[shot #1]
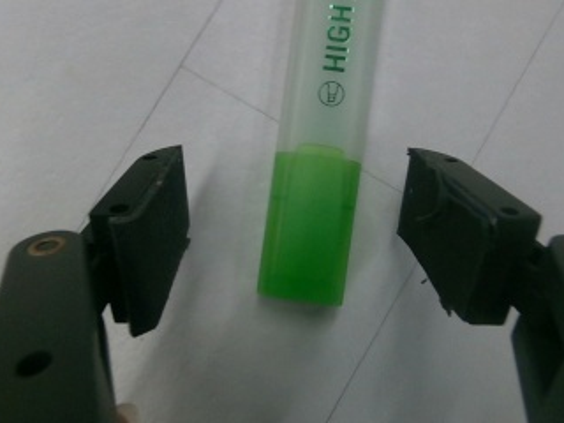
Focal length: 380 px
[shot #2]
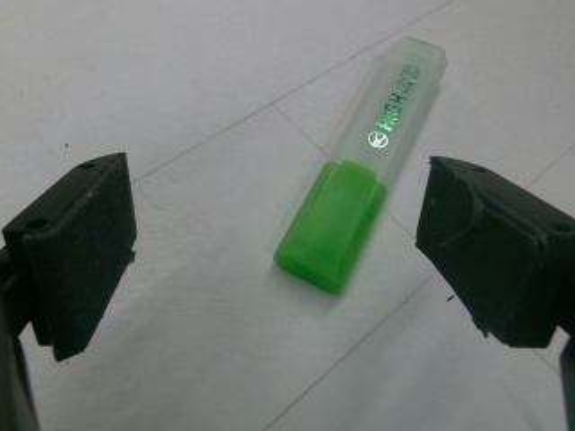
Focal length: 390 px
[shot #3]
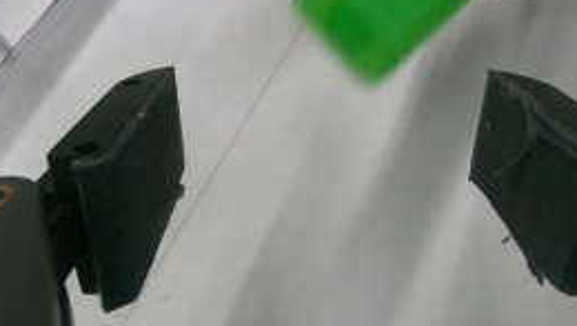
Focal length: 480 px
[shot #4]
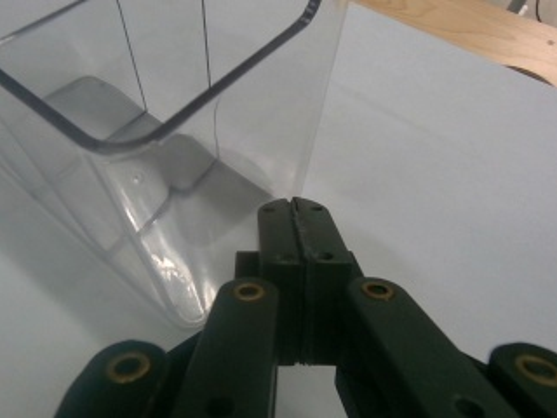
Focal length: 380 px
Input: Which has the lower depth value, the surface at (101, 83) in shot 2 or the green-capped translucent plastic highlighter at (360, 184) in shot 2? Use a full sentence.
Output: Comparing the surface at (101, 83) in shot 2 with the green-capped translucent plastic highlighter at (360, 184) in shot 2, the nearer to the camera is the green-capped translucent plastic highlighter at (360, 184) in shot 2.
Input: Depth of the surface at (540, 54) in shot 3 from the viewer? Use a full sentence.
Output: From the look of it, the surface at (540, 54) in shot 3 is 189 mm from the camera.
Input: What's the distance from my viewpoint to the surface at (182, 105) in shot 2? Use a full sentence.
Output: Along the camera's viewing axis, the surface at (182, 105) in shot 2 is 164 mm out.
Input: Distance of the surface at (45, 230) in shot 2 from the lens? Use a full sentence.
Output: The z-distance from the camera to the surface at (45, 230) in shot 2 is 66 mm.
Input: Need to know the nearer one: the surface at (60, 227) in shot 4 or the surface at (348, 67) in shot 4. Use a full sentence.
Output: Comparing the surface at (60, 227) in shot 4 and the surface at (348, 67) in shot 4, the smaller distance from the camera belongs to the surface at (60, 227) in shot 4.
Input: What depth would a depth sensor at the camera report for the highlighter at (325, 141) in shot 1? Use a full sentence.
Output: From the lens, the highlighter at (325, 141) in shot 1 is about 103 mm away.
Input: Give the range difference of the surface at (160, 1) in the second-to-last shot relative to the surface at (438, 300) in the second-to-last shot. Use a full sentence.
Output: The difference in camera distance, the surface at (160, 1) in the second-to-last shot minus the surface at (438, 300) in the second-to-last shot, is 47 mm.
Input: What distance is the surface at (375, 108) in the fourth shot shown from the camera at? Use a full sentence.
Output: The range from the camera to the surface at (375, 108) in the fourth shot shown is 179 mm.
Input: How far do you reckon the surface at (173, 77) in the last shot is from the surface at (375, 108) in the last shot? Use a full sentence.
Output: The distance of the surface at (173, 77) in the last shot from the surface at (375, 108) in the last shot is about 98 mm.
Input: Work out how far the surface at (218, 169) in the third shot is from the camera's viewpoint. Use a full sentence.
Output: The surface at (218, 169) in the third shot is at a depth of 173 mm.
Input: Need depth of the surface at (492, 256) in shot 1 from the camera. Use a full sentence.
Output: Along the camera's viewing axis, the surface at (492, 256) in shot 1 is 72 mm out.
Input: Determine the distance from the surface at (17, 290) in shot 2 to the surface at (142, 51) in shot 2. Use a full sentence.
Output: Measured in 3D, the distance from the surface at (17, 290) in shot 2 to the surface at (142, 51) in shot 2 is 144 mm.
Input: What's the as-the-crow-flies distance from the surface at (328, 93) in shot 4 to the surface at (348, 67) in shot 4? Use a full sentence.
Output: The distance from the surface at (328, 93) in shot 4 to the surface at (348, 67) in shot 4 is 24 mm.
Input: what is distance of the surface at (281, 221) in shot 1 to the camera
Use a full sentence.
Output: The surface at (281, 221) in shot 1 has a depth from the camera of 106 mm.
